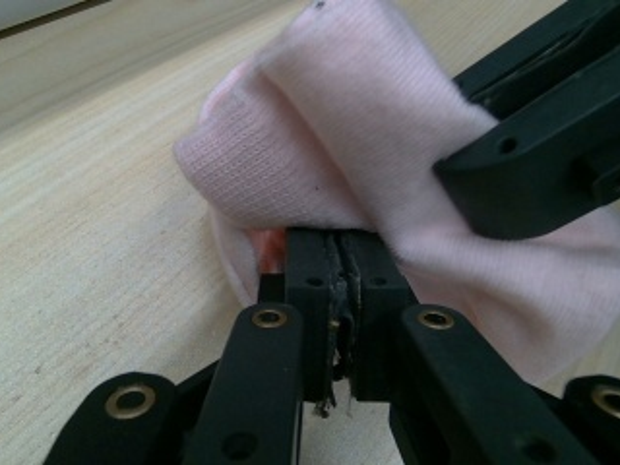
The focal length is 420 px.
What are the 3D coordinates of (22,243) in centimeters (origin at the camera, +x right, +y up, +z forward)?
(-7.7, -0.3, 10.8)

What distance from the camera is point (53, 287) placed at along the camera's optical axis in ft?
0.341

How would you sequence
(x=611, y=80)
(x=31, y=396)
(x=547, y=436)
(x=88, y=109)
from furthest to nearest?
(x=88, y=109)
(x=31, y=396)
(x=611, y=80)
(x=547, y=436)

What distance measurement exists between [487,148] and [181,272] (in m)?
0.083

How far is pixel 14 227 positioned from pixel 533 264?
12.5cm

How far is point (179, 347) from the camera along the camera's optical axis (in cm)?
10.4

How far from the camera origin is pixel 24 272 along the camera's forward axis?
10.4cm

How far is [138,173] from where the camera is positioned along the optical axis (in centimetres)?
12.8

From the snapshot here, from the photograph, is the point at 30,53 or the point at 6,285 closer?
the point at 6,285

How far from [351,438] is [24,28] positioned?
177 millimetres

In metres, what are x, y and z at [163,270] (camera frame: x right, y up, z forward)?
(-0.040, -0.010, 0.113)

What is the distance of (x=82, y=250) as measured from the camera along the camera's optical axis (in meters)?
0.111

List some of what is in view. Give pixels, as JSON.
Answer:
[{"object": "pink cloth", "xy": [336, 124]}]

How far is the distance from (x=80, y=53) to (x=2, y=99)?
0.107ft

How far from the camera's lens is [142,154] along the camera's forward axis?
0.132 m

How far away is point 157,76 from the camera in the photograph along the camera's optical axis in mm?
151

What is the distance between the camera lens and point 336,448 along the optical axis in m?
0.099

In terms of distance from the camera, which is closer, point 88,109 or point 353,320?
point 353,320
